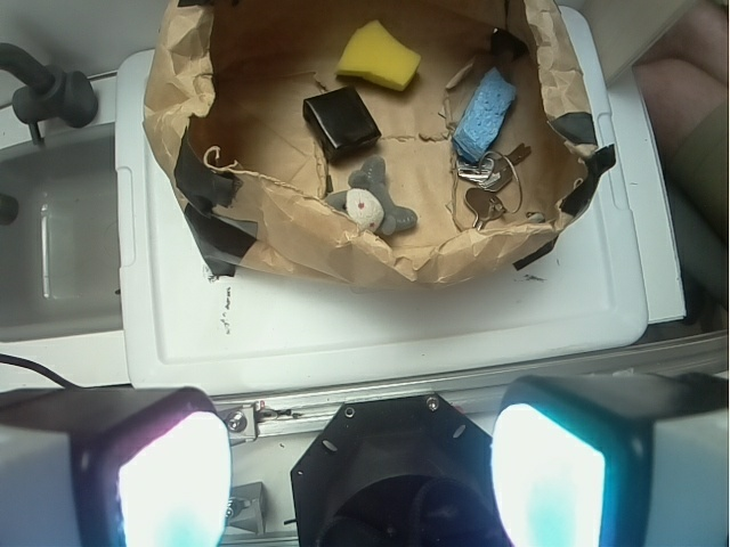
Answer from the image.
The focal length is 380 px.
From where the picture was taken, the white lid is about 29 centimeters away.
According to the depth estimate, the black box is 27 centimeters from the camera.
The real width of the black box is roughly 4 centimeters.
